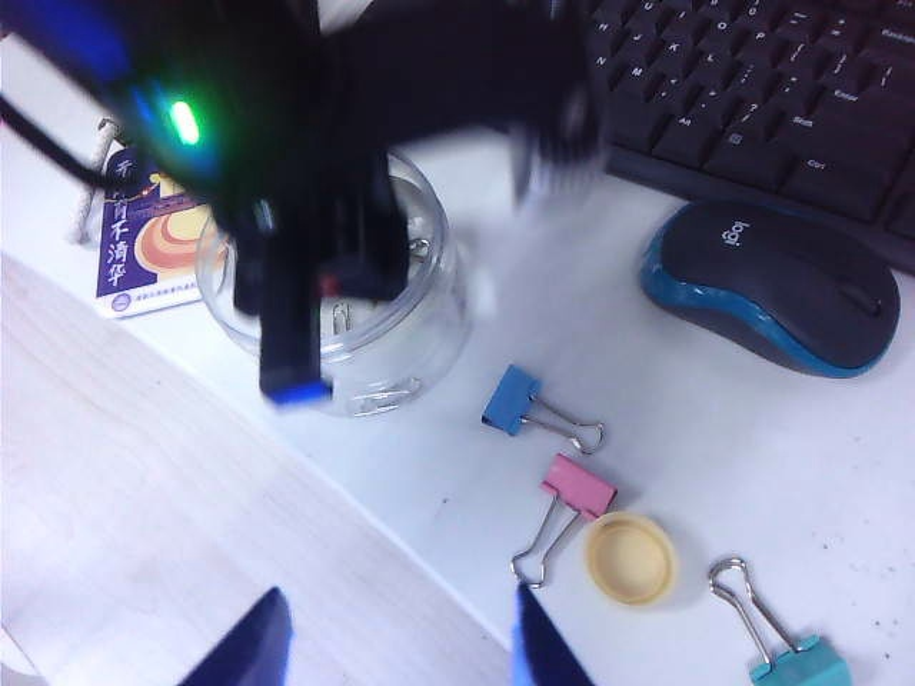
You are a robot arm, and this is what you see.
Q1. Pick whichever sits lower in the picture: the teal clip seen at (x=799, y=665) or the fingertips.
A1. the teal clip seen at (x=799, y=665)

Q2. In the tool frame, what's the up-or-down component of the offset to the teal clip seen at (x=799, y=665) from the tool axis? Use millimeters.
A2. 117 mm down

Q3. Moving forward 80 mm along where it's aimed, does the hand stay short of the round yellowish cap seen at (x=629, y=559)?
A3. yes

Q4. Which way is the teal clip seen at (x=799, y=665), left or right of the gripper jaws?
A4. right

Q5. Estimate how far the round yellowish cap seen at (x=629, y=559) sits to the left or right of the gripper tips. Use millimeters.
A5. 66 mm right

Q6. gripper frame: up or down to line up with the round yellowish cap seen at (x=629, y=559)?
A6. down

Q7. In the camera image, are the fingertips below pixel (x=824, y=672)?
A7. no

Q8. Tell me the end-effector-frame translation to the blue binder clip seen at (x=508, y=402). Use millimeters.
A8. 23 mm right, 79 mm down and 153 mm forward

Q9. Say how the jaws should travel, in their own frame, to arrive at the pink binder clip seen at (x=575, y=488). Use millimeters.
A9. 48 mm right, 95 mm down and 120 mm forward

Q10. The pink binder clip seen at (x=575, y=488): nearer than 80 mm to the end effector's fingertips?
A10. no

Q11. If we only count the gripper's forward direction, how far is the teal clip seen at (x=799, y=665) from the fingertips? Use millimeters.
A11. approx. 65 mm

